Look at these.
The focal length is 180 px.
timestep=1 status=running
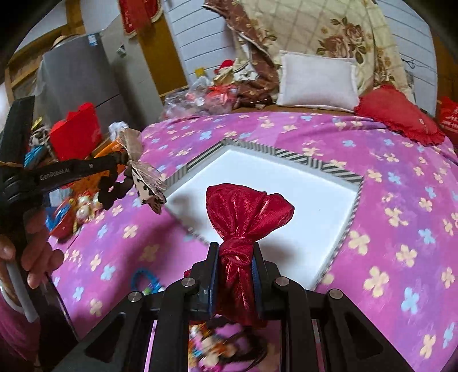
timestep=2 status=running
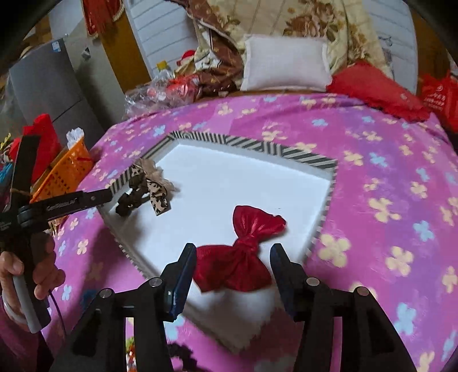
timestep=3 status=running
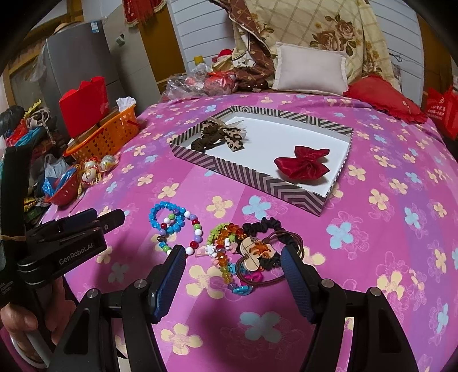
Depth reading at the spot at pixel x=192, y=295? 17.1 centimeters
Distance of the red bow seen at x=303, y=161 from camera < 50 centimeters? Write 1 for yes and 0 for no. 1
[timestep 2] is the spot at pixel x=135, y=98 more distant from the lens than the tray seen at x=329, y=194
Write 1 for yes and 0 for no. 1
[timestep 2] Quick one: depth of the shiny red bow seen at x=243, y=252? 15.8 centimeters
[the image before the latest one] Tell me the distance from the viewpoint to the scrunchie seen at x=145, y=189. 26.3 centimeters
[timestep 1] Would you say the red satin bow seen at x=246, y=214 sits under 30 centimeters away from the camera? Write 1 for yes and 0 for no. 1
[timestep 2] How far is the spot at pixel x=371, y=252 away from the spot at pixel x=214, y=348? 18.8 centimeters
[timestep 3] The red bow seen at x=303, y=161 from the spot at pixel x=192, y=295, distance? 23.6 centimeters
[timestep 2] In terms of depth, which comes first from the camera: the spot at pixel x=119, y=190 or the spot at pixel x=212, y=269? the spot at pixel x=212, y=269
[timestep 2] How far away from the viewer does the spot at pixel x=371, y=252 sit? 14.1 centimeters
